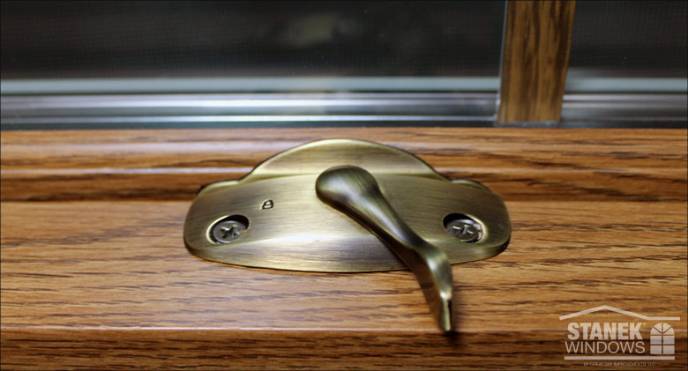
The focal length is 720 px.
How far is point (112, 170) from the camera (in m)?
0.181
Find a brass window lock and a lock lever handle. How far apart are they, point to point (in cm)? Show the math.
Brass window lock: pixel (351, 216), depth ≈ 15.9 cm
Lock lever handle: pixel (392, 233), depth ≈ 14.9 cm
Difference across the image ≈ 0.9 cm
Depth difference = 15.9 - 14.9 = 1.0 cm
Total distance = sqrt(difference across the image^2 + depth difference^2) = sqrt(0.9^2 + 1.0^2) = 1.3 cm
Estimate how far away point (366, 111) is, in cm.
19.7
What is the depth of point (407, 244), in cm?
14.5
